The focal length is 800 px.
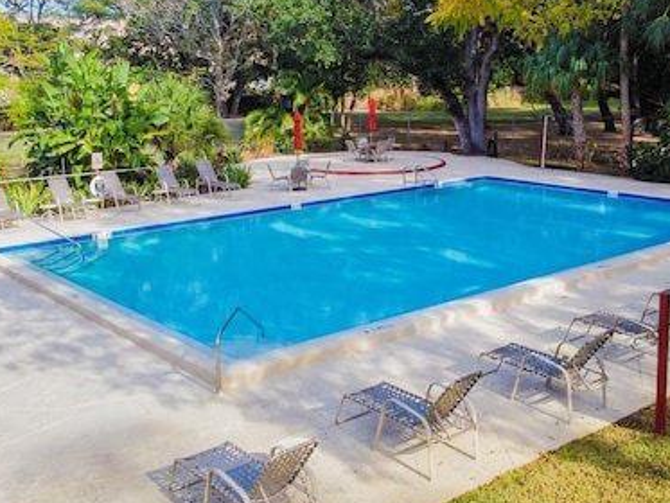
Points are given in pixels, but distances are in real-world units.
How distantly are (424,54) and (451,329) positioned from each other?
18.2 meters

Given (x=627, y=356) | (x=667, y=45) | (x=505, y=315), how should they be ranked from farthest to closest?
(x=667, y=45) → (x=505, y=315) → (x=627, y=356)

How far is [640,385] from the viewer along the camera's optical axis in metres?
7.78

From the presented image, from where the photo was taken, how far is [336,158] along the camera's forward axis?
2635 centimetres

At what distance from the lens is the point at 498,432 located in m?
6.85

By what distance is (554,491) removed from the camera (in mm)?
5838

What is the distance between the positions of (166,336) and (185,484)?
3.19m

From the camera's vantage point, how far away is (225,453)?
6.11 m

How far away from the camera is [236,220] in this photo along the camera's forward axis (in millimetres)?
17013

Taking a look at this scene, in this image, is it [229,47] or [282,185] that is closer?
[282,185]

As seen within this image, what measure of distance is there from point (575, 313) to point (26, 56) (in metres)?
21.2

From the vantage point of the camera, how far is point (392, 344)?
904 cm

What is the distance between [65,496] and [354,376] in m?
3.11

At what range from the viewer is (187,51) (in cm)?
2889

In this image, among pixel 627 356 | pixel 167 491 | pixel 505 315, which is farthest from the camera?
pixel 505 315

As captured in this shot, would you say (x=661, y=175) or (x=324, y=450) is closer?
(x=324, y=450)

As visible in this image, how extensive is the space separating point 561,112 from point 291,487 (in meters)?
25.2

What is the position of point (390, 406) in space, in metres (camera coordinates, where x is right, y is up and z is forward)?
(0.47, -1.29, 6.73)

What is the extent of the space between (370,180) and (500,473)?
1614cm

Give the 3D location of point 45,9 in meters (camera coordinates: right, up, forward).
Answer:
(-12.43, 10.40, 34.06)

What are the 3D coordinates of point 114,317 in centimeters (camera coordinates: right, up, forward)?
(-264, -78, 969)

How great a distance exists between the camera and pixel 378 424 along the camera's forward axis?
6.71m

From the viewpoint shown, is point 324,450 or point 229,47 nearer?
point 324,450
